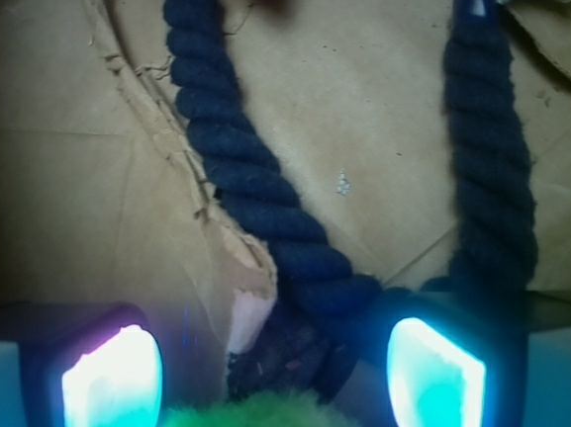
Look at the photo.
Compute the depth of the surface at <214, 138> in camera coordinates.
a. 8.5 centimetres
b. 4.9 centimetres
a

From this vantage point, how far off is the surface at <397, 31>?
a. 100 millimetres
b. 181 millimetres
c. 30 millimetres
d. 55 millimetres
a

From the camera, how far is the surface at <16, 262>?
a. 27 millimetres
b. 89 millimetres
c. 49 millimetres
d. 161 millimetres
b

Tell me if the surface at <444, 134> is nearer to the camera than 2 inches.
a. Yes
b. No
b

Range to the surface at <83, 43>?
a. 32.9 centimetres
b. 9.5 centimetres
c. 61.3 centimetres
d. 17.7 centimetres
b

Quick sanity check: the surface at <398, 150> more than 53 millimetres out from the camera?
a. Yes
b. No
a

